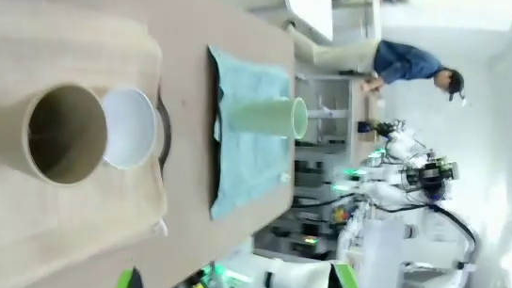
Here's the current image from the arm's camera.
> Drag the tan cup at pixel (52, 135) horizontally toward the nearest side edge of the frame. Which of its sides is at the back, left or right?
right
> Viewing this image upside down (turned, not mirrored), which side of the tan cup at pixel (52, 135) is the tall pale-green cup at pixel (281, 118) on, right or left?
left
